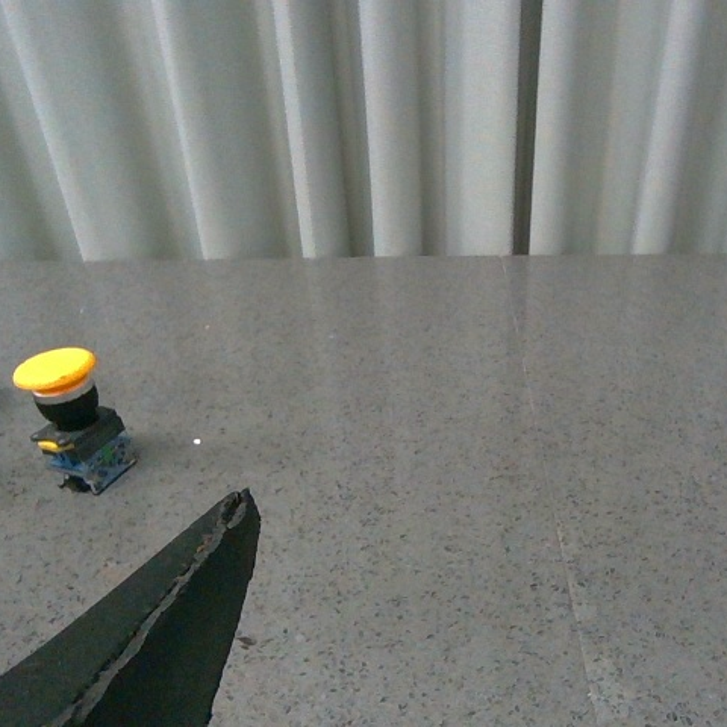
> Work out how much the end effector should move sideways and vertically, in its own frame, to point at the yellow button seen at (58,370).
It's 20.6cm to the left and 8.8cm down.
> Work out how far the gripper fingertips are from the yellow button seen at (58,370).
Looks like 29.7cm.
